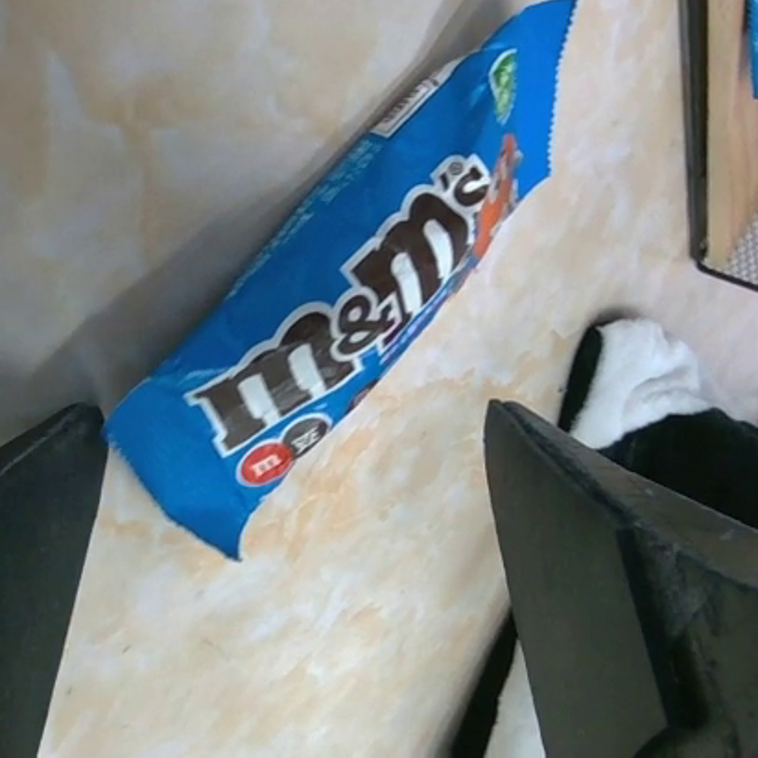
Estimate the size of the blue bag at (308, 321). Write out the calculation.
Physical span ~ 14.3 cm
Edge pixels: (159, 503), (572, 0)
Span in the image = sqrt((572 - 159)**2 + (503 - 0)**2) = 651 px
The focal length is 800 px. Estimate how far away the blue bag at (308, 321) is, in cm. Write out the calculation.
Depth = focal length * physical span / span in the image = 800 * 14.3 / 651 = 17.6 cm
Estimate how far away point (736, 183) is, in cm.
34.4
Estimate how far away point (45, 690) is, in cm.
11.8
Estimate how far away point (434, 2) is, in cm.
17.6
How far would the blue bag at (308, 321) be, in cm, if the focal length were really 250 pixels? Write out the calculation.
Depth = focal length * physical span / span in the image = 250 * 14.3 / 651 = 5.5 cm
